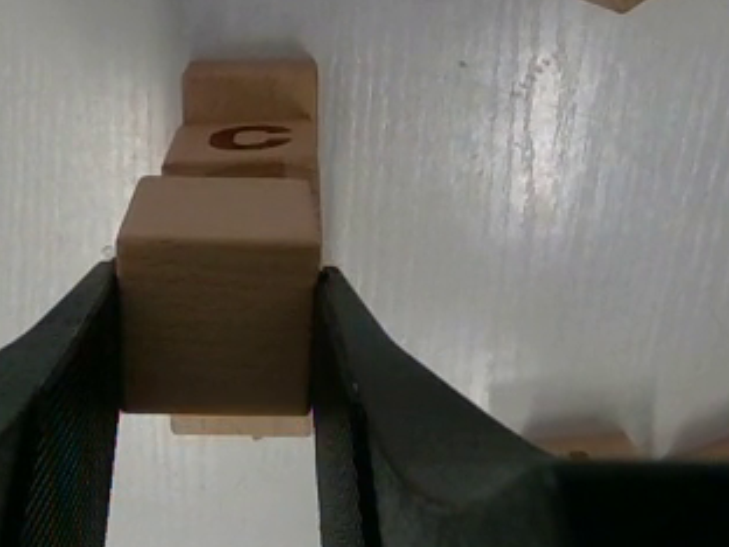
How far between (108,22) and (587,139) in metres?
0.115

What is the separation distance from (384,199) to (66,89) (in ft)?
0.262

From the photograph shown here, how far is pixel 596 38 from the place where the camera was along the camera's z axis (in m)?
0.210

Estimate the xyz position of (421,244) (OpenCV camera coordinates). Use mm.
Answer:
(13, -8, 228)

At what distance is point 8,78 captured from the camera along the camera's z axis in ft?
0.664

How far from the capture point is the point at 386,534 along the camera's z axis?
0.068 meters

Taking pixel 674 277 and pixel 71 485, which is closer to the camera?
pixel 71 485

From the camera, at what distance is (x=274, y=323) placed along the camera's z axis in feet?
0.458

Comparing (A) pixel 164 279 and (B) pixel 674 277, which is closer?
(A) pixel 164 279

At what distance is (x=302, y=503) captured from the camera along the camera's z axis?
257mm

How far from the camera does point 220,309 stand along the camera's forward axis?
138 mm

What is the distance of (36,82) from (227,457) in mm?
111

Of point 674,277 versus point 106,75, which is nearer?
point 106,75

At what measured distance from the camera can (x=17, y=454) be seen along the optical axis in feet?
0.256

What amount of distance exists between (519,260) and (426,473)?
0.165m

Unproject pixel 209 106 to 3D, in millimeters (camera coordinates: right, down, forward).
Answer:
(-34, -36, 194)

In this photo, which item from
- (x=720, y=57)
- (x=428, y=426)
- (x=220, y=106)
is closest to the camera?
(x=428, y=426)

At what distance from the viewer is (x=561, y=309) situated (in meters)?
0.238

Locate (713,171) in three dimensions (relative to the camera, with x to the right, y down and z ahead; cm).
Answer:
(8.2, -2.5, 22.6)

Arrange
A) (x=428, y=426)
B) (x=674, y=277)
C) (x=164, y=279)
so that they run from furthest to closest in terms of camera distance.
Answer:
1. (x=674, y=277)
2. (x=164, y=279)
3. (x=428, y=426)

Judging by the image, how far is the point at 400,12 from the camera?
0.204 meters

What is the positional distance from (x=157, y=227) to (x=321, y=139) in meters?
0.084

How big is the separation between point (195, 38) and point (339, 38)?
0.109 feet
